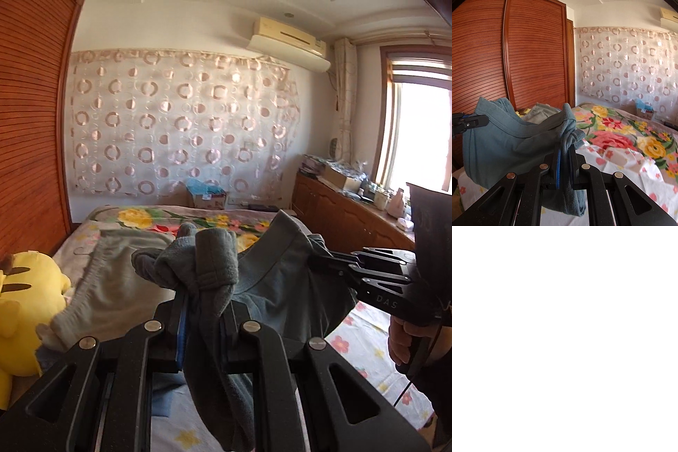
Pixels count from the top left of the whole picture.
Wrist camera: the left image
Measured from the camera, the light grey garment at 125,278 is 0.24 metres away.
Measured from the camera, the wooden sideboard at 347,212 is 1.65 metres away.
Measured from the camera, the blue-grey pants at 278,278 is 0.18 metres away.
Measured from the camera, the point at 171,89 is 1.67 metres away.
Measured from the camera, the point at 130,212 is 1.29 metres away.
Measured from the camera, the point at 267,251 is 0.20 metres away.
